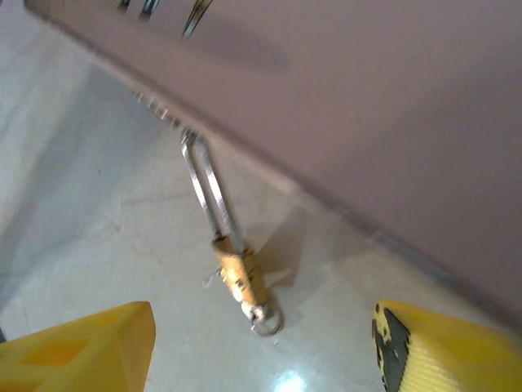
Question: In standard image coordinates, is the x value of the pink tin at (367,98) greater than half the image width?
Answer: yes

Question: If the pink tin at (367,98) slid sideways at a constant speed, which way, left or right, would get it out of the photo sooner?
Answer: right

